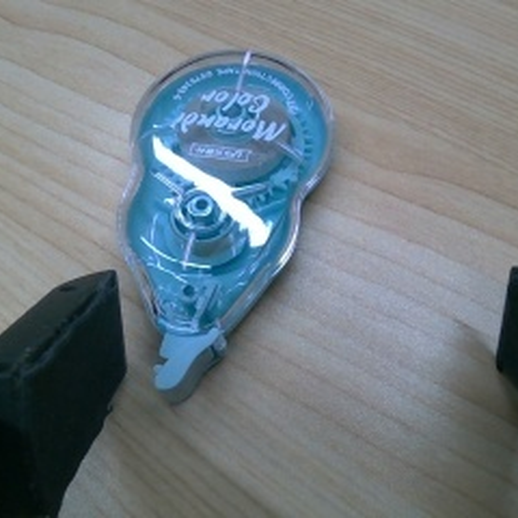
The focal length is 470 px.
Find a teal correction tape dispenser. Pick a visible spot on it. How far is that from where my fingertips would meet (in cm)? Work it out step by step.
Where the fingertips would meet: pixel (306, 286), depth ≈ 11.2 cm
Teal correction tape dispenser: pixel (234, 117), depth ≈ 11.6 cm
Ahead = object depth - fingertip depth = 11.6 - 11.2 = 0.4 cm
Right of the fingertips ≈ -1.7 cm
Down from the fingertips ≈ -4.1 cm
Straight-line distance = √(ahead² + right² + down²) = √(0.4² + (-1.7)² + (-4.1)²) = 4.5 cm
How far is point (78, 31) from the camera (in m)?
0.16
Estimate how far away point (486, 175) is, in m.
0.13
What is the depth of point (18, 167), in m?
0.13
